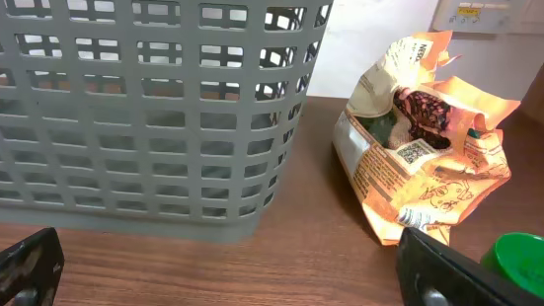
**Question:** Viewing the camera frame through a mirror by mistake, on which side of the gripper would the green lid seem to be, left or right?
**Answer:** Left.

**Question:** To turn away from the green lid, should the wrist camera pan right or left?
**Answer:** Left.

